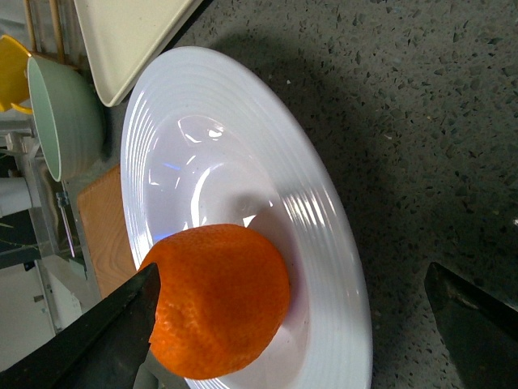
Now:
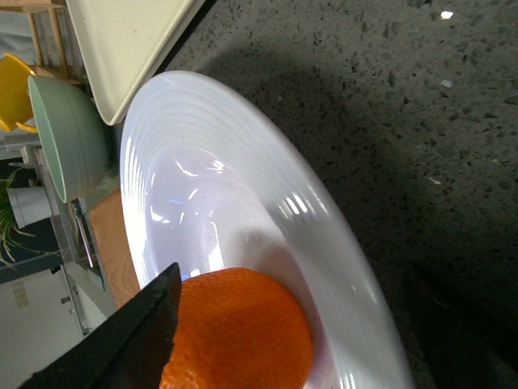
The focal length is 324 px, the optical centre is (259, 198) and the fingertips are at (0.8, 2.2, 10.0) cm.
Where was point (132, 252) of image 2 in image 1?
[126, 217]
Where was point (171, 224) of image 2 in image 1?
[166, 188]
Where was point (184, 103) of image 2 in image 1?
[192, 73]
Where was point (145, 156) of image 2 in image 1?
[148, 124]
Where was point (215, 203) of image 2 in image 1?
[211, 167]
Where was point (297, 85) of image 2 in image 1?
[285, 65]
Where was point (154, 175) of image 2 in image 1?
[155, 142]
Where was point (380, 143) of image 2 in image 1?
[349, 110]
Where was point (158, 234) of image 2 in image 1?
[153, 196]
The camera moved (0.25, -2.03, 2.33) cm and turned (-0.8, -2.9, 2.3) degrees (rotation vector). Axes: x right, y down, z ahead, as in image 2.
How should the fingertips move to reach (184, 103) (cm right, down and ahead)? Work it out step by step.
In image 1: (192, 73)
Lens distortion: small
With the camera's turn undone = (192, 73) rotated by (0.8, 2.9, -2.3) degrees = (204, 71)
Parallax in y = 71 − 103 = -32 px
Pixels from centre = 71 − 198 = -127 px
Depth = (focal length × move down − pixels from centre × move ahead) / parallax = (324 × (-2.03) − (-127) × 2.33) / (-32) = (-657.72 − (-295.91)) / (-32) = -361.81 / (-32) = 11.3 cm
Right of the camera = (x − centre x) × depth / focal length = (184 − 259) × 11.3 / 324 = -2.6 cm
Down from the camera = (y − centre y) × depth / focal length = (103 − 198) × 11.3 / 324 = -3.3 cm
Offset = (right, down, depth) − fingertips = (-2.6, -3.3, 11.3) − (0.8, 2.2, 10.0) = (-3.4, -5.5, 1.3) cm
Between the fingers? no
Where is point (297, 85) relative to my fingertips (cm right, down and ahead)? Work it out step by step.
In image 1: (285, 65)
Lens distortion: small
With the camera's turn undone = (285, 65) rotated by (0.8, 2.9, -2.3) degrees = (296, 58)
Parallax in y = 58 − 85 = -27 px
Pixels from centre = 58 − 198 = -140 px
Depth = (focal length × move down − pixels from centre × move ahead) / parallax = (324 × (-2.03) − (-140) × 2.33) / (-27) = (-657.72 − (-326.2)) / (-27) = -331.52 / (-27) = 12.3 cm
Right of the camera = (x − centre x) × depth / focal length = (297 − 259) × 12.3 / 324 = 1.4 cm
Down from the camera = (y − centre y) × depth / focal length = (85 − 198) × 12.3 / 324 = -4.3 cm
Offset = (right, down, depth) − fingertips = (1.4, -4.3, 12.3) − (0.8, 2.2, 10.0) = (0.6, -6.5, 2.3) cm
Between the fingers? no
